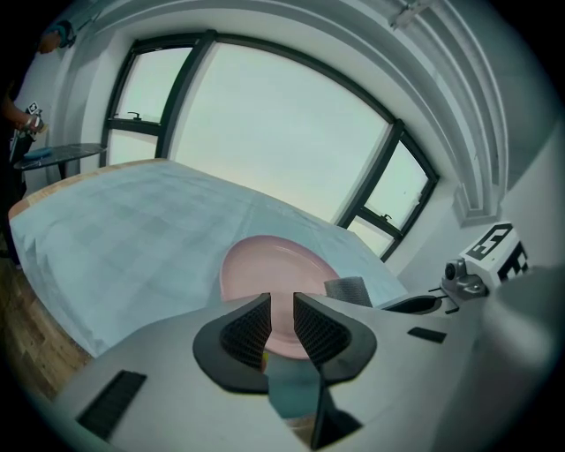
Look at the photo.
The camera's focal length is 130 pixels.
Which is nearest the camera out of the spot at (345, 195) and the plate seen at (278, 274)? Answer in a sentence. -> The plate seen at (278, 274) is closer.
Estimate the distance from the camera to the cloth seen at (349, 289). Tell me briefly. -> Looks like 0.126 metres.
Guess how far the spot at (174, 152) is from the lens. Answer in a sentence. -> Its depth is about 0.811 metres.
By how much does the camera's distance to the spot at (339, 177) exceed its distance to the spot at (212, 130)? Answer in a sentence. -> The gap is 0.225 metres.
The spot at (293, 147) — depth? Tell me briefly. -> Roughly 0.889 metres.
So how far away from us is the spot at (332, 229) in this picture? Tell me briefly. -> Maybe 0.714 metres.
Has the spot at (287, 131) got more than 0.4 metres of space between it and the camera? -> Yes
